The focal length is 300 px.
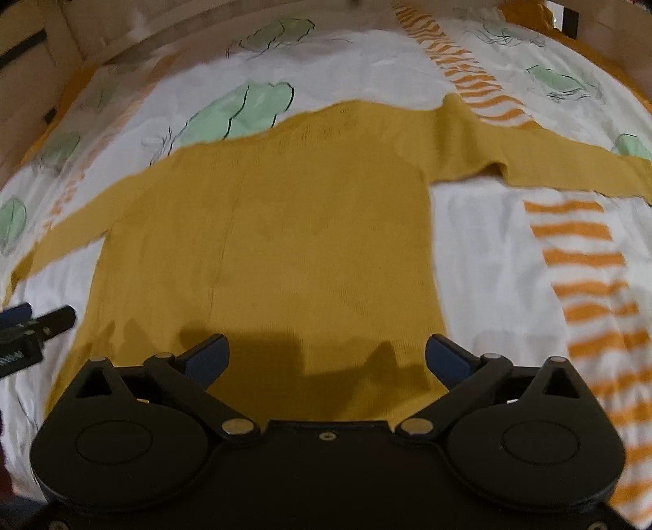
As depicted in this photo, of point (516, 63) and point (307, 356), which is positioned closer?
point (307, 356)

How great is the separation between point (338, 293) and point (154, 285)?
18.4cm

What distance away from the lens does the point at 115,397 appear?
5.7 centimetres

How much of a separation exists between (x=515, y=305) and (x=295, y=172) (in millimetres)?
246

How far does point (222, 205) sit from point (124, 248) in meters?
0.14

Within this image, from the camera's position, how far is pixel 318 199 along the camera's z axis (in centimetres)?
28.1

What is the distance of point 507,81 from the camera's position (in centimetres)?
38.3

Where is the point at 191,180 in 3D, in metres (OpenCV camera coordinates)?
(-0.178, -0.113, 0.356)

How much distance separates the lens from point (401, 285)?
0.22 metres

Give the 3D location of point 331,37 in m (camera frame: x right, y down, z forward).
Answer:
(0.008, -0.587, 0.615)

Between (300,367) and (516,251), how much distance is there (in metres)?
0.19

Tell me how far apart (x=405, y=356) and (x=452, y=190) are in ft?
0.54

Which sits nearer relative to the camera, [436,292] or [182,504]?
[182,504]

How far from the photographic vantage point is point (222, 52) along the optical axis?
701 mm

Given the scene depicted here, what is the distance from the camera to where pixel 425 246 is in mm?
230

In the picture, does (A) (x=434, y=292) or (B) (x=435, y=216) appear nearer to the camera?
(A) (x=434, y=292)

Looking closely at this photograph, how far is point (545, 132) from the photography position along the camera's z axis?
0.28m

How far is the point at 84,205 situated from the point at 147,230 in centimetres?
25.7

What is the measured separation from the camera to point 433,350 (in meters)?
0.12

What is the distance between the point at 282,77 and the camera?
1.641 ft

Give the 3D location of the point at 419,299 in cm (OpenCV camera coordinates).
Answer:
(6.4, 2.2, 20.7)

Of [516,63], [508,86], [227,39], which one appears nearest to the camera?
[508,86]

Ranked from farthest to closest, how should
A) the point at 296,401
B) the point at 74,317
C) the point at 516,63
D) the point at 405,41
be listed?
the point at 405,41 > the point at 516,63 > the point at 74,317 > the point at 296,401
